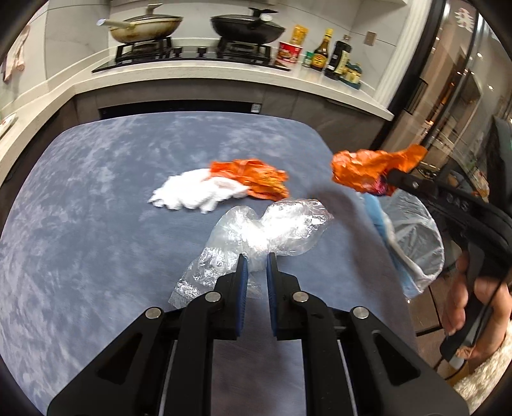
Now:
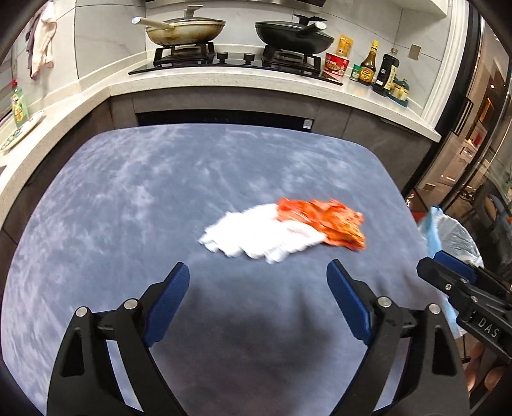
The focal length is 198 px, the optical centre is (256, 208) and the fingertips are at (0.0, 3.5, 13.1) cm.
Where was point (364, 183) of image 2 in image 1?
[298, 153]
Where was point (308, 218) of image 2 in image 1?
[233, 174]
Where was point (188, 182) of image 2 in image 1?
[143, 160]
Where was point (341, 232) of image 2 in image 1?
[263, 185]
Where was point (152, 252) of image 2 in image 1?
[114, 215]
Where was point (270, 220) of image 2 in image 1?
[204, 179]
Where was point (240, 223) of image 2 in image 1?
[180, 183]
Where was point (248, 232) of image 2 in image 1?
[185, 189]
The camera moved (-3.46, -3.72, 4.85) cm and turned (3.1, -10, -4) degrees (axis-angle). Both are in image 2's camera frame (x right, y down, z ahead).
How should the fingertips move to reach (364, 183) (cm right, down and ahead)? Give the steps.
In image 1: (298, 153)
Lens distortion: too large to triangulate
Depth by eye ≈ 29.1 cm
Right of the camera ≈ 17.9 cm
Down from the camera ≈ -4.0 cm
Offset = (right, down, depth) - fingertips = (17.9, -4.0, 29.1) - (0.0, 3.5, 13.1) = (17.9, -7.5, 16.0) cm
If I closed now, would that point be between the fingertips? no
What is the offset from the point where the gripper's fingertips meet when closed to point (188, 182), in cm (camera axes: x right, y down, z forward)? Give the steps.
In image 1: (143, 160)
Lens distortion: too large to triangulate
Depth by eye ≈ 24.9 cm
Right of the camera ≈ -8.9 cm
Down from the camera ≈ -3.3 cm
Offset = (right, down, depth) - fingertips = (-8.9, -3.3, 24.9) - (0.0, 3.5, 13.1) = (-8.9, -6.8, 11.8) cm
If I closed now, would that point be between the fingertips? no
